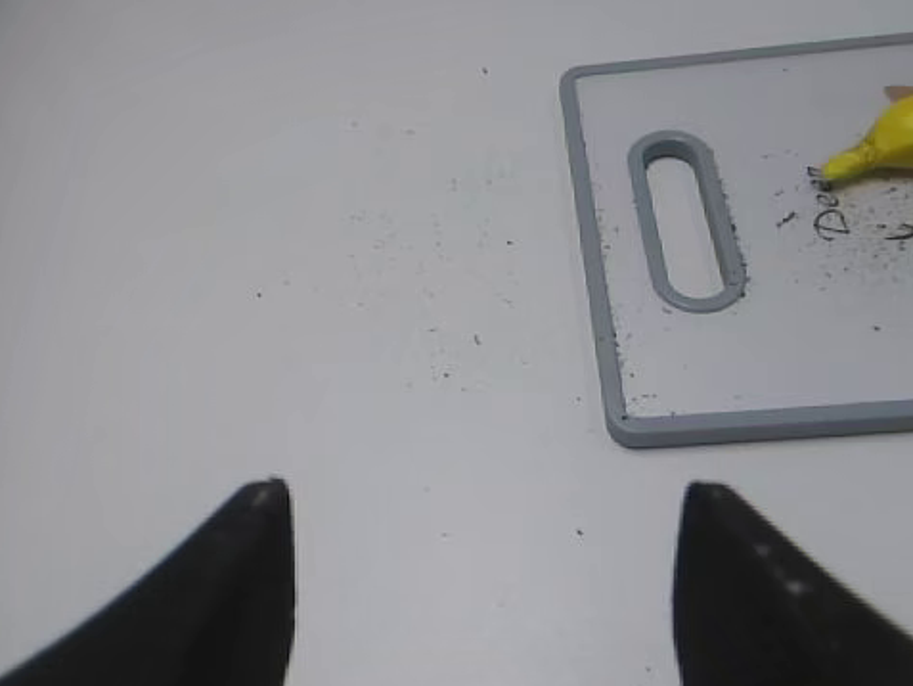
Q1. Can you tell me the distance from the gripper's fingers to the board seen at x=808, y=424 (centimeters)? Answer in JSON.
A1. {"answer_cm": 27}

